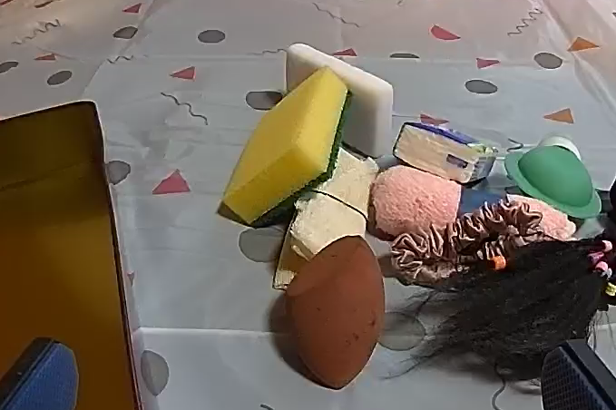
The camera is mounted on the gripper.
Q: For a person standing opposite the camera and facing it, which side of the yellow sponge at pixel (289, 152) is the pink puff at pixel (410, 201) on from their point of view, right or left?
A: Left.
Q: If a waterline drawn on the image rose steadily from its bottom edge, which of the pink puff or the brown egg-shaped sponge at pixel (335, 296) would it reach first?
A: The brown egg-shaped sponge.
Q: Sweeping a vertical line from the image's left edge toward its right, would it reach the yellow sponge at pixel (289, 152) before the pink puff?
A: Yes.
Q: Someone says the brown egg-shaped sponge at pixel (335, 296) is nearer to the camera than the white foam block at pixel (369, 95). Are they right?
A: Yes.
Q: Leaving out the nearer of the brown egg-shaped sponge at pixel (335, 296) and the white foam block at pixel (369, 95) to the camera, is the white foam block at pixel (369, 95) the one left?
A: Yes.
